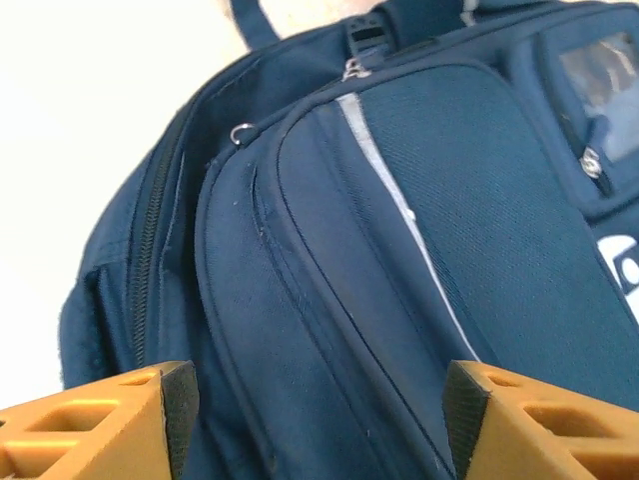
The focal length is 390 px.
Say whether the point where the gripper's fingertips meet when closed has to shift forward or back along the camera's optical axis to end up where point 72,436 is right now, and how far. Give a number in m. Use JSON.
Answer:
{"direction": "back", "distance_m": 0.034}

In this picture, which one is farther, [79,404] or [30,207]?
[30,207]

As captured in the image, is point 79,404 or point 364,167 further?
point 364,167

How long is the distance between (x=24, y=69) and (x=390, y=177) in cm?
20.2

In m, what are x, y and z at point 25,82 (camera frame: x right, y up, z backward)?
(-0.155, 0.082, -0.203)

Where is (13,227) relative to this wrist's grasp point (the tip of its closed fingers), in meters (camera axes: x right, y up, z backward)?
(-0.150, 0.041, -0.094)

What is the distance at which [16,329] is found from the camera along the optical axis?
7.07 inches

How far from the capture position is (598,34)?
0.236 m

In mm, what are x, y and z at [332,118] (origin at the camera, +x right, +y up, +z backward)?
(5, 47, -152)

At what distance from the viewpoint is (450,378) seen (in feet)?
0.296

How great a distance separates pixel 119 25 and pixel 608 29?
0.296 metres

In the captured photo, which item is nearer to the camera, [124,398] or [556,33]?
[124,398]

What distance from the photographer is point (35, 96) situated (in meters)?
0.203

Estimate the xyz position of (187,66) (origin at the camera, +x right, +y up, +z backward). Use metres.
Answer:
(-0.082, 0.105, -0.236)

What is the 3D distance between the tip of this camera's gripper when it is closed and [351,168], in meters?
0.085

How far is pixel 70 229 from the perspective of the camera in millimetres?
196

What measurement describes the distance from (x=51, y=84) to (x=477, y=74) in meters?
0.220

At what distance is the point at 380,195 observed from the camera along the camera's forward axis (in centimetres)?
14.8

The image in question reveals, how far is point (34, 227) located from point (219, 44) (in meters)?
0.151

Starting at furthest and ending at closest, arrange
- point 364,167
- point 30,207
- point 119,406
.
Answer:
point 30,207, point 364,167, point 119,406

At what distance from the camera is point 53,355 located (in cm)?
18.2

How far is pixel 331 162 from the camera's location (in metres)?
0.150

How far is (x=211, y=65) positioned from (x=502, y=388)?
0.239 meters

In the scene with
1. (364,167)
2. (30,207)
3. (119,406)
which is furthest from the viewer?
(30,207)

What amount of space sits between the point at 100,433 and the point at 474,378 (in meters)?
0.069

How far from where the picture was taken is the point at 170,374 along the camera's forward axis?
0.265 ft

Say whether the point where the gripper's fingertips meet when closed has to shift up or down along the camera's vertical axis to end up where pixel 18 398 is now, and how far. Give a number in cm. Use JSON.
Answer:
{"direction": "down", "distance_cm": 3.6}
